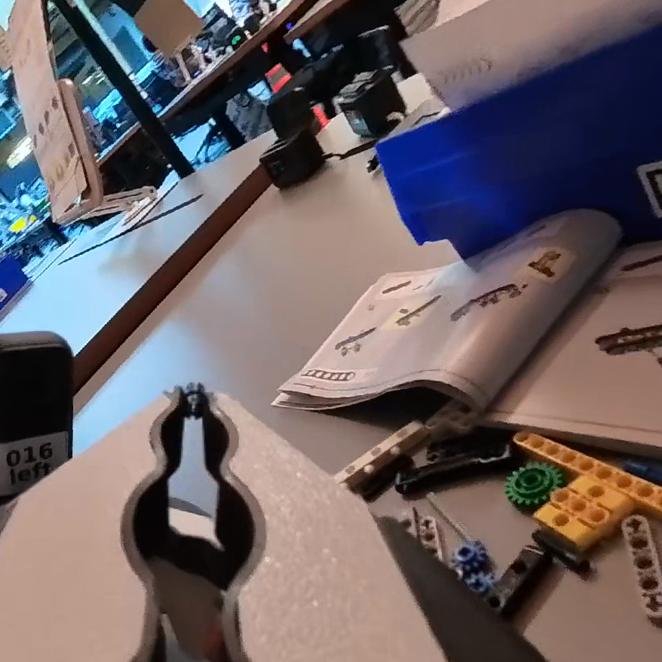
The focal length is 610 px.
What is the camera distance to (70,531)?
8.0cm

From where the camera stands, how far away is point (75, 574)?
72 mm

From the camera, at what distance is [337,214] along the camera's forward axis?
673 millimetres

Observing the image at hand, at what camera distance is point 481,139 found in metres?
0.357

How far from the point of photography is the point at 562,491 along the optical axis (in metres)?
0.248

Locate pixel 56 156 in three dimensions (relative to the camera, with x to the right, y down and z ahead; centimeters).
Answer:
(-61.1, -37.0, 131.8)

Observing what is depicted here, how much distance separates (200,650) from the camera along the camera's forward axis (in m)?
0.223

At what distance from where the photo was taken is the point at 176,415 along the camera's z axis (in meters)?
0.116

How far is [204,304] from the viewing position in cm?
71.0

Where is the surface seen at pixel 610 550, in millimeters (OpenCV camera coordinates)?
(93, 80, 227)
